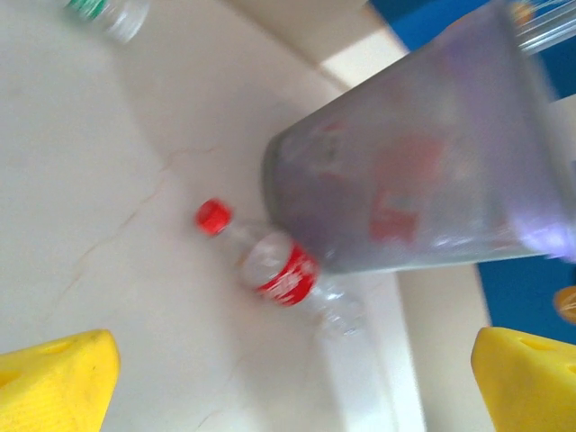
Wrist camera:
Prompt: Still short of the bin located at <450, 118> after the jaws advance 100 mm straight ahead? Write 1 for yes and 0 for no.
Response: 1

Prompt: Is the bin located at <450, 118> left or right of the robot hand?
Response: right

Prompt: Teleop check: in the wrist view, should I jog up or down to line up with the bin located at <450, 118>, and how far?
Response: up by 19 mm

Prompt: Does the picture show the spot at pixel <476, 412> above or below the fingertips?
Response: below

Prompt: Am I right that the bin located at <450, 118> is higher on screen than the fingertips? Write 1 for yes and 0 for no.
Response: 1

